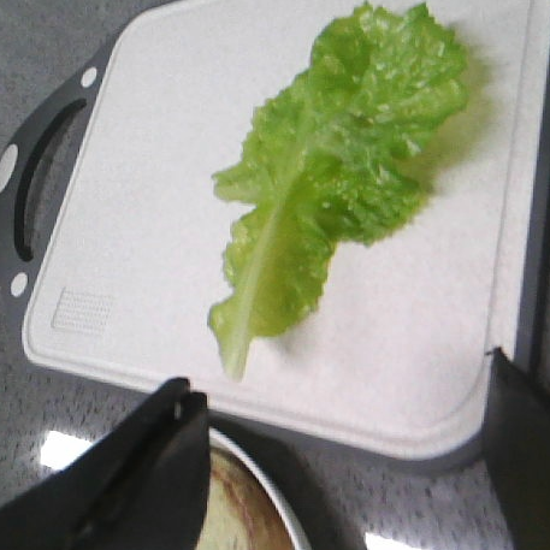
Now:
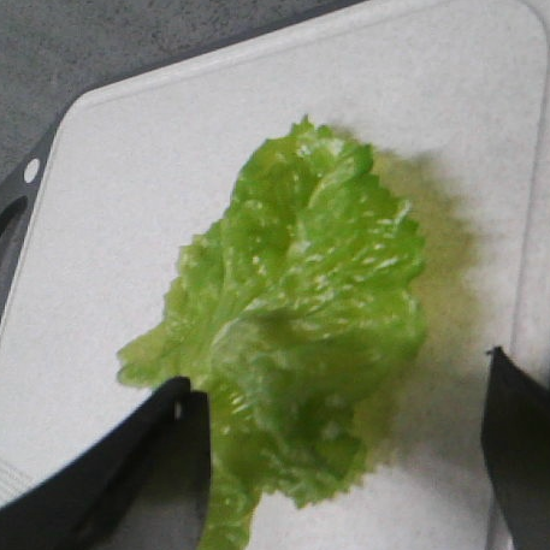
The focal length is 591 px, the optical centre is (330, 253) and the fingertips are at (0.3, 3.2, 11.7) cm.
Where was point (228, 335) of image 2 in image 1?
[316, 137]
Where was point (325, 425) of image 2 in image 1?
[394, 174]
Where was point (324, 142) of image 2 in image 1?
[378, 20]
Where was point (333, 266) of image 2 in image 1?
[398, 81]
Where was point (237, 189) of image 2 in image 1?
[315, 49]
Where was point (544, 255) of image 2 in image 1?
[534, 72]
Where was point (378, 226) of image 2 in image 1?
[433, 49]
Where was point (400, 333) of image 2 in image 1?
[449, 105]
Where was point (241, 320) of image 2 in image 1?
[327, 126]
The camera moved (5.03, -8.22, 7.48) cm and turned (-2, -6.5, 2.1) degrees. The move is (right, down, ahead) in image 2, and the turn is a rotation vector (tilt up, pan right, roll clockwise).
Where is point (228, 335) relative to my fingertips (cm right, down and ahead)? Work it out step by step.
In image 1: (316, 137)
Lens distortion: small
Without the rotation = (316, 137) rotated by (2, 6.5, -2.1) degrees = (379, 114)
Parallax in y = 114 − 335 = -221 px
Pixels from centre = 114 − 253 = -139 px
Depth = (focal length × move down − pixels from centre × move ahead) / parallax = (591 × (-8.22) − (-139) × 7.48) / (-221) = (-4858.02 − (-1039.72)) / (-221) = -3818.3 / (-221) = 17.3 cm
Right of the camera = (x − centre x) × depth / focal length = (228 − 330) × 17.3 / 591 = -3.0 cm
Down from the camera = (y − centre y) × depth / focal length = (335 − 253) × 17.3 / 591 = 2.4 cm
Offset = (right, down, depth) − fingertips = (-3.0, 2.4, 17.3) − (0.3, 3.2, 11.7) = (-3.3, -0.8, 5.6) cm
Between the fingers? no
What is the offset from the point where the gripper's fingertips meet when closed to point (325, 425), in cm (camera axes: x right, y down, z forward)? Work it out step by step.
In image 1: (394, 174)
Lens distortion: small
Without the rotation = (394, 174) rotated by (2, 6.5, -2.1) degrees = (460, 148)
Parallax in y = 148 − 425 = -277 px
Pixels from centre = 148 − 253 = -105 px
Depth = (focal length × move down − pixels from centre × move ahead) / parallax = (591 × (-8.22) − (-105) × 7.48) / (-277) = (-4858.02 − (-785.4)) / (-277) = -4072.62 / (-277) = 14.7 cm
Right of the camera = (x − centre x) × depth / focal length = (325 − 330) × 14.7 / 591 = -0.1 cm
Down from the camera = (y − centre y) × depth / focal length = (425 − 253) × 14.7 / 591 = 4.3 cm
Offset = (right, down, depth) − fingertips = (-0.1, 4.3, 14.7) − (0.3, 3.2, 11.7) = (-0.4, 1.1, 3.0) cm
Between the fingers? no
